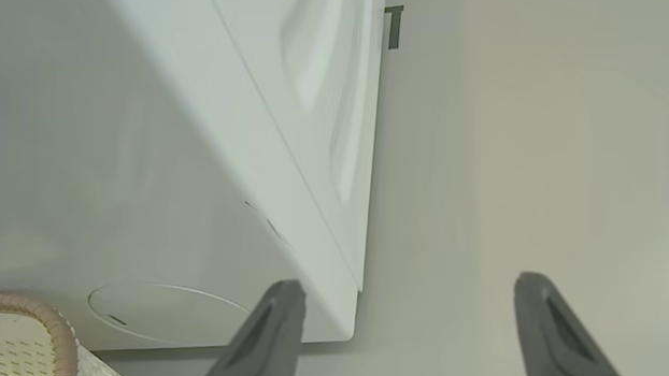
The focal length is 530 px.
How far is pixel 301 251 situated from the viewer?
12.09 inches

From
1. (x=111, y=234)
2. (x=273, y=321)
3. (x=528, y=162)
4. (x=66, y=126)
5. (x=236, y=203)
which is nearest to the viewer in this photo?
(x=273, y=321)

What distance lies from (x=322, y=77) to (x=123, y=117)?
0.179 m

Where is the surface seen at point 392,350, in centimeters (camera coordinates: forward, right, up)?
(39.9, 4.5, -12.6)

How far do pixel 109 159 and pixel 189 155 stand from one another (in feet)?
0.117

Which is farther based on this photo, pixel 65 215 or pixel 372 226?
pixel 372 226

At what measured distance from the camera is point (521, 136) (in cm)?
48.9

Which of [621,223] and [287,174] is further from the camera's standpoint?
[621,223]

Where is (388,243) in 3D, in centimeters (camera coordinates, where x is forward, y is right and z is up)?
(45.9, 4.9, -4.9)

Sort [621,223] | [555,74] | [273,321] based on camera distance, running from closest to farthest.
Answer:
[273,321] < [621,223] < [555,74]

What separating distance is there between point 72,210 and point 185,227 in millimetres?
53

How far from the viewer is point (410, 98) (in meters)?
0.559

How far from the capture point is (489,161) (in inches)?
18.97

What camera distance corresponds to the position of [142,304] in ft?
1.180

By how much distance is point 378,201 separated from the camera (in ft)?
1.607

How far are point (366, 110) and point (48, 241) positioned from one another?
28.5 centimetres

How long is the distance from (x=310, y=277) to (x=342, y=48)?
7.93 inches

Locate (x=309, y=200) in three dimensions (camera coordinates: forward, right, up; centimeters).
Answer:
(32.5, -1.4, -0.8)

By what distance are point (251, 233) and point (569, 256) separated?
267 mm

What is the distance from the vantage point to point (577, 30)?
553 mm

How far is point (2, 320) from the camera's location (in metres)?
0.366

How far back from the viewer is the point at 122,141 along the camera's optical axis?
8.94 inches

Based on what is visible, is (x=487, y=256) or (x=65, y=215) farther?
(x=487, y=256)
